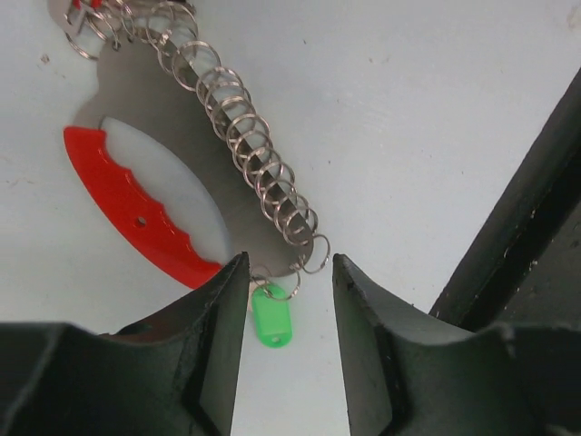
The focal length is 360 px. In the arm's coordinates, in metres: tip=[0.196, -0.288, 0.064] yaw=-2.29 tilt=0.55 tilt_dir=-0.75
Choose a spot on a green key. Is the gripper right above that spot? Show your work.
Green key: pixel (273, 322)
Where the gripper would land: (288, 223)
Offset right in the image ≈ -0.010 m
Offset up in the image ≈ -0.066 m
Image right, in the arm's axes = (cos(yaw), sin(yaw)) = (cos(-2.29), sin(-2.29)) = (-0.659, -0.752)
Image up, in the arm's axes = (-sin(yaw), cos(yaw)) = (0.752, -0.659)
Move = offset right × image right + offset up × image up = -0.010 × (-0.659, -0.752) + (-0.066) × (0.752, -0.659) = (-0.043, 0.051) m
Goal = tip + move = (0.196, -0.288) + (-0.043, 0.051) = (0.153, -0.237) m
Length of the move = √((-0.043)² + 0.051²) = 0.067 m
Lined up (within 0.02 m)? 0.067 ≥ 0.02, so no
